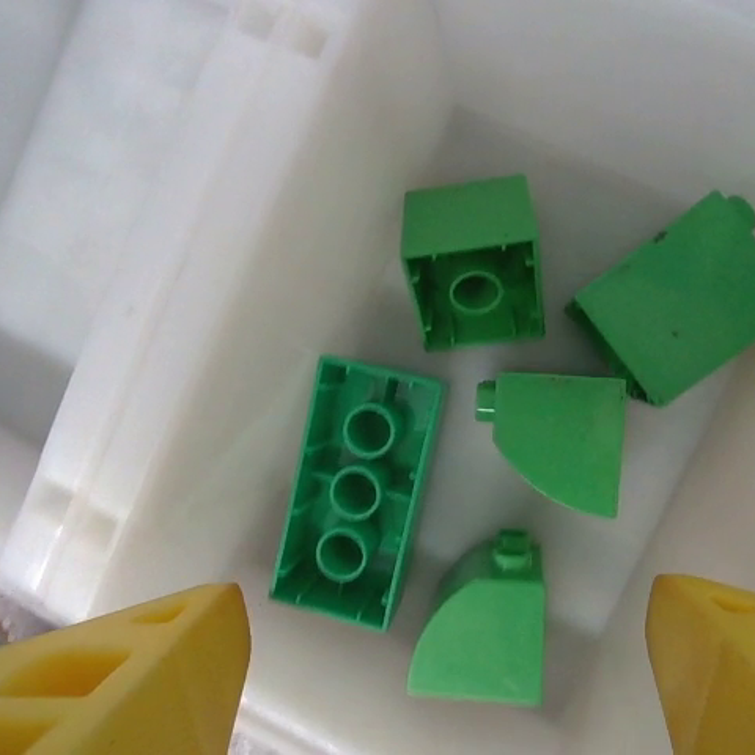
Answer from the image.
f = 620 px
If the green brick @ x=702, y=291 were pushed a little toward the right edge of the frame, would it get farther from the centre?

yes

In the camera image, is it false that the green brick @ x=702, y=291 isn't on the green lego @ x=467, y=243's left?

no

